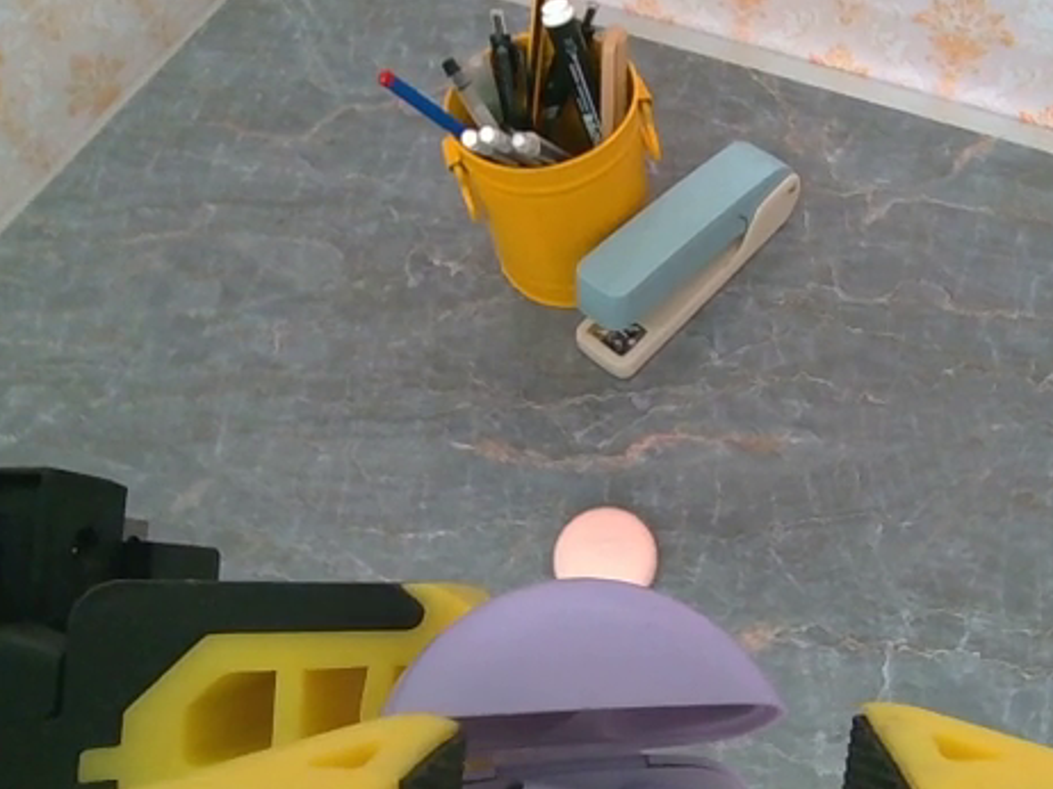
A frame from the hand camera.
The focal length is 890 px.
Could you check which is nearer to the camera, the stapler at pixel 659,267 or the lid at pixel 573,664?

The lid, I think.

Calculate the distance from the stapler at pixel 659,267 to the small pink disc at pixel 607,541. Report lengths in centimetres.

My estimate is 13.6 centimetres.

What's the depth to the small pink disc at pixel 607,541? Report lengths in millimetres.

421 millimetres from the camera.

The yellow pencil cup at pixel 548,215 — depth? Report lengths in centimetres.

Looks like 43.6 centimetres.

